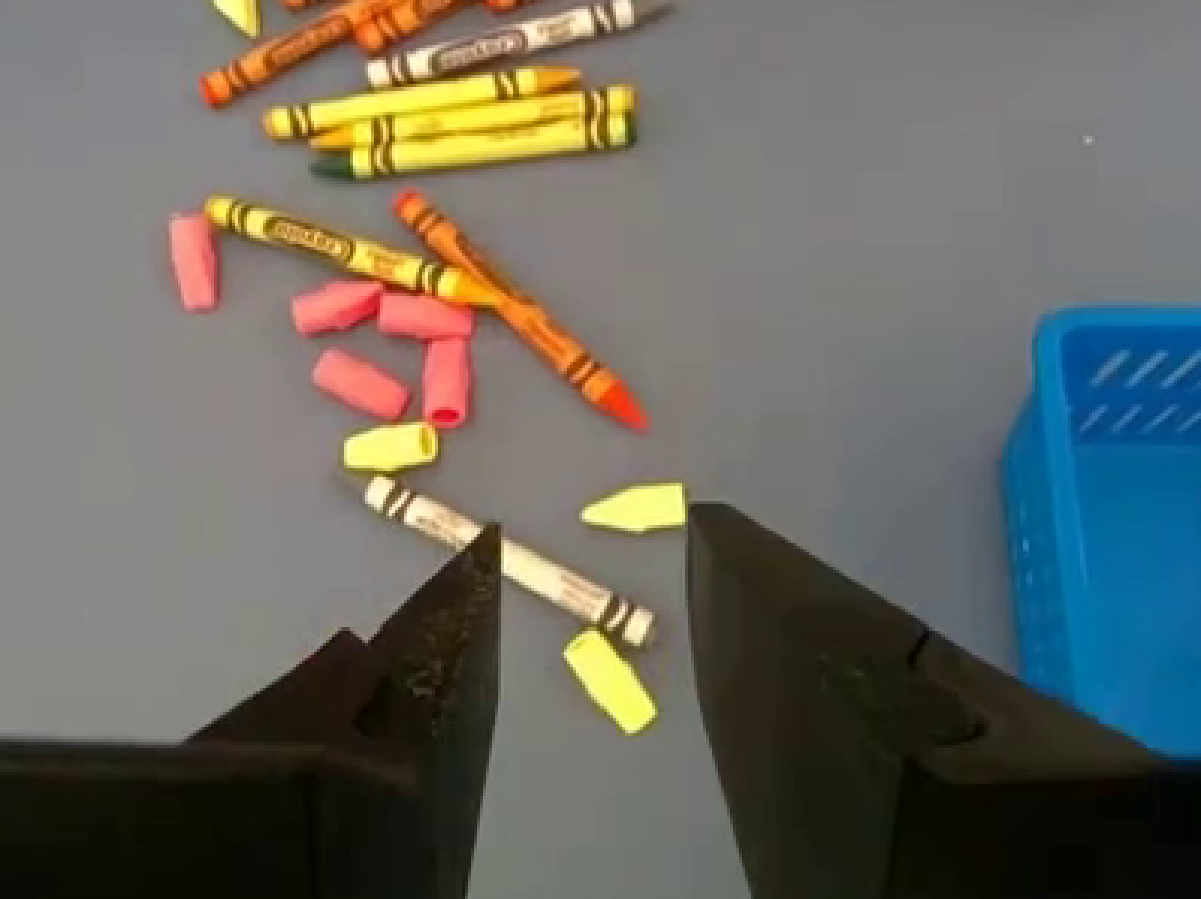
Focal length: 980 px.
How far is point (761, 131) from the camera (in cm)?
26.9
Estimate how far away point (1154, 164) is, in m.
0.253
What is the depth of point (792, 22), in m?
0.278
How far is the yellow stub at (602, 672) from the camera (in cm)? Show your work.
Real span ≈ 2.5 cm
Opposite edges: (573, 639), (647, 722)
Span in the image = √((647 - 573)² + (722 - 639)²) = 111 px
Depth = focal length · real span / span in the image = 980 · 2.5 / 111 = 22.1 cm
